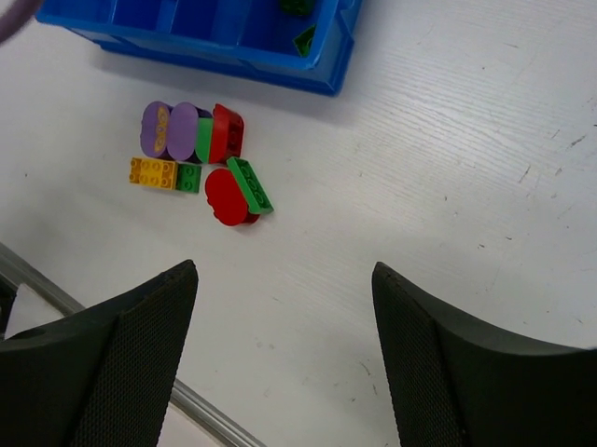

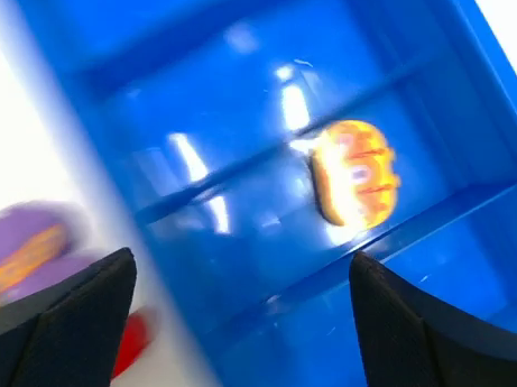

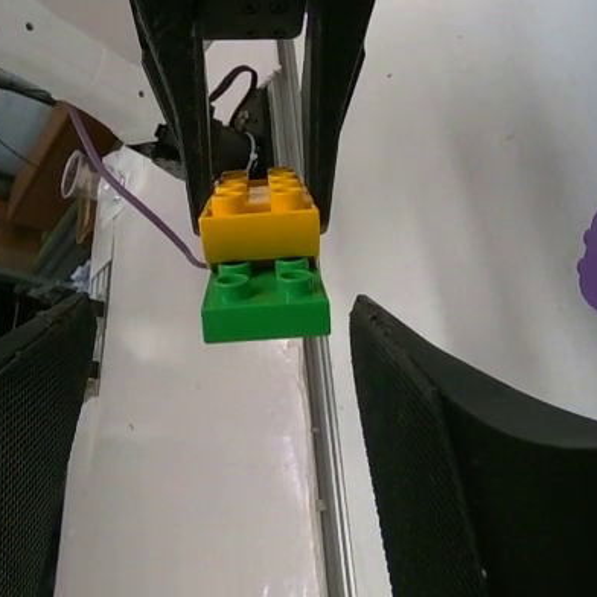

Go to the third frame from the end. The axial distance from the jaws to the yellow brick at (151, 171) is 23.1 centimetres.
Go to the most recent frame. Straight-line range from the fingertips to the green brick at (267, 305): 1.2 centimetres.
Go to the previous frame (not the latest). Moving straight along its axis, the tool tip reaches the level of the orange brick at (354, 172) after 10.2 centimetres.
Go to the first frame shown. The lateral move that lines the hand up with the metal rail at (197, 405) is 11.6 centimetres to the left.
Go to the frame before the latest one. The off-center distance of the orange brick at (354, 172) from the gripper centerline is 6.2 centimetres to the right.
